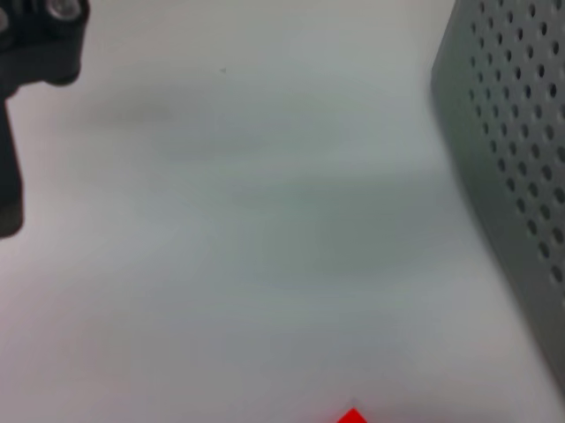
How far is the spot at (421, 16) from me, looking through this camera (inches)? Maybe 13.5 in.
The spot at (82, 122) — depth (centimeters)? The spot at (82, 122) sits about 26.8 cm away.
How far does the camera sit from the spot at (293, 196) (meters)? Somewhere near 0.255 m.
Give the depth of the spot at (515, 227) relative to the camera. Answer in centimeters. It's 21.5 cm away.
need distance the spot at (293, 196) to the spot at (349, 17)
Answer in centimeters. I'd say 14.4 cm.
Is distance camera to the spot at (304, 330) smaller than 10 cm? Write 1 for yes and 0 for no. 0
